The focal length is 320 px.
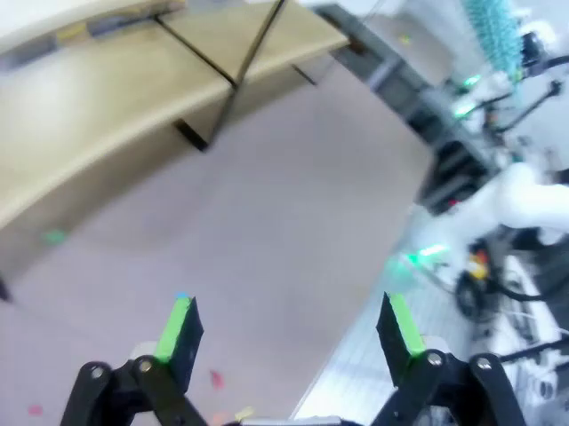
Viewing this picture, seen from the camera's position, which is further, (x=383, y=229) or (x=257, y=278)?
(x=383, y=229)

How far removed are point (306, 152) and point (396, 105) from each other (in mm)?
2368

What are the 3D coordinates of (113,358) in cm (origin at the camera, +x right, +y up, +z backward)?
(-21.6, -17.8, -34.2)

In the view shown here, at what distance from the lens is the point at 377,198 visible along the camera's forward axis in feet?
2.327

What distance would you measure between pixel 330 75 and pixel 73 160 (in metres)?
0.766

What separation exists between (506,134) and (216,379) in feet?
7.793

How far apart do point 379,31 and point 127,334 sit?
1.773m

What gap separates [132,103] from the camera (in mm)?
340

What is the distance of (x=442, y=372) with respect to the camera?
8.7 cm

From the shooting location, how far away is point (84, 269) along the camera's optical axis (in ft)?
1.230

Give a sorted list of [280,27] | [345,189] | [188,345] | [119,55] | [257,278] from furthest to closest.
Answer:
[345,189], [280,27], [257,278], [119,55], [188,345]

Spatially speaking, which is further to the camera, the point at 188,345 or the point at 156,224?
the point at 156,224

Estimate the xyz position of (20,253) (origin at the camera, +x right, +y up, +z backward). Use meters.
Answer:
(-0.360, -0.049, -0.334)

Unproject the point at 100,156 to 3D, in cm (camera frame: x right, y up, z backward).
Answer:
(-19.1, 6.3, -29.3)

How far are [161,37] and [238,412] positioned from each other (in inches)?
21.96

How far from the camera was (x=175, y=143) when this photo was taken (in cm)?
53.4

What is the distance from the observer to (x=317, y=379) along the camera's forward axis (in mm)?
457

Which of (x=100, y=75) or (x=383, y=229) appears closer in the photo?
(x=100, y=75)

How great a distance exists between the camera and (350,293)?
56.0cm

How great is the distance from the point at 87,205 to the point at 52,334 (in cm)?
19.3

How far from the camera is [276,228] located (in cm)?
55.1

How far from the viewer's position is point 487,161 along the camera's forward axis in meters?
1.592

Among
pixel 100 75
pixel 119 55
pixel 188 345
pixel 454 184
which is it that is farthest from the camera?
pixel 454 184
